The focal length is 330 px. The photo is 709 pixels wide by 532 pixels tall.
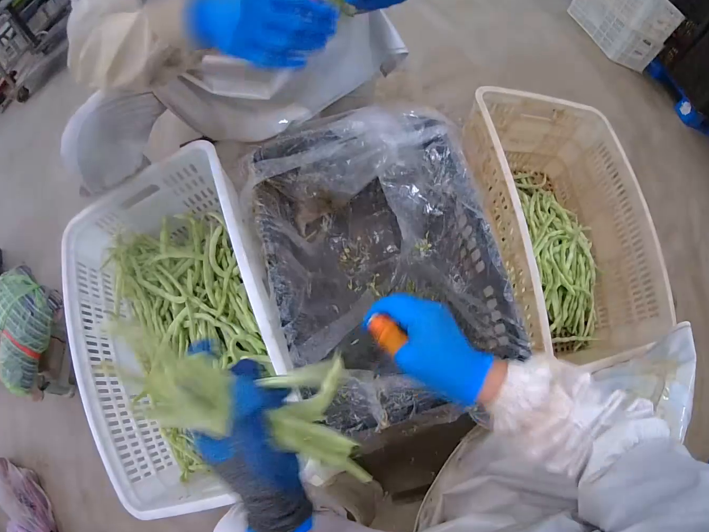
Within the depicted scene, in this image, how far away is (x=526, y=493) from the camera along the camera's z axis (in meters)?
0.338

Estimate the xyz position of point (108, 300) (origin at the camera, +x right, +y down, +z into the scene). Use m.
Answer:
(-0.582, 0.064, 0.605)

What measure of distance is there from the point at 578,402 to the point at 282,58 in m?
0.429

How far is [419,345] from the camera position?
30.5 cm

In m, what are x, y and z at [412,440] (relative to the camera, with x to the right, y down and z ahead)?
(0.132, 0.402, 0.670)

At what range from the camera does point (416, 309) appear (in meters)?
0.317

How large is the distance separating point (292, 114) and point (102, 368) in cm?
69.5

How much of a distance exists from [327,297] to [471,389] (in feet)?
1.151

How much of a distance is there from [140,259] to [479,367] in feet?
2.509

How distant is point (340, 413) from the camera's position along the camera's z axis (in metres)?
0.421

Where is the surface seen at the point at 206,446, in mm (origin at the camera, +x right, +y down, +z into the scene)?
(-115, 131, 200)

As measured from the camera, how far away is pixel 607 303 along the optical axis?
0.688m

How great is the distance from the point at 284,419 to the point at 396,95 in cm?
114.1

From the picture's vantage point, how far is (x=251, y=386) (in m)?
0.223

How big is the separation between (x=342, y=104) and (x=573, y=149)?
0.682m

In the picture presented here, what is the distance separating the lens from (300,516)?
20.6 cm

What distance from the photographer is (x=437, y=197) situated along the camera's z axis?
0.581 meters

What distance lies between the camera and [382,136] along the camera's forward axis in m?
0.547
